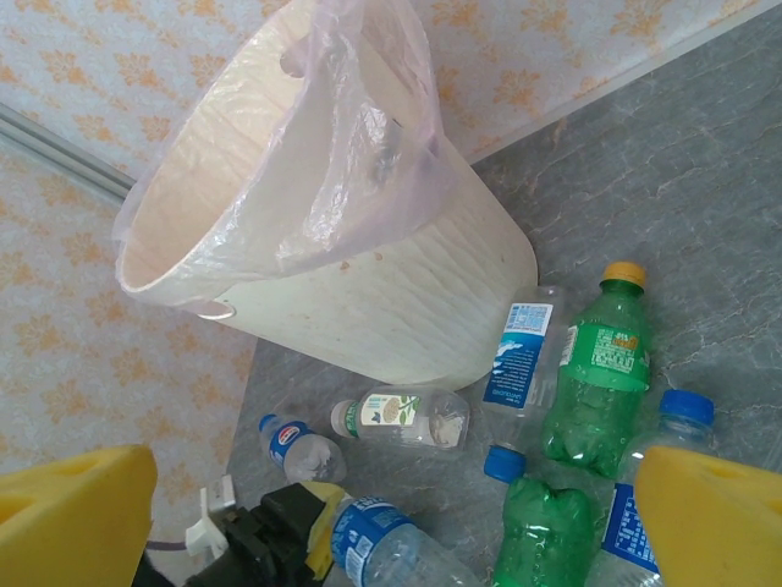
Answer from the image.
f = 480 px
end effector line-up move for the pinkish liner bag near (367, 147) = 0.02 m left, then 0.03 m up.
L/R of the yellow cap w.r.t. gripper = Right.
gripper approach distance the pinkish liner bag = 0.20 m.
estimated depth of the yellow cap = 0.37 m.
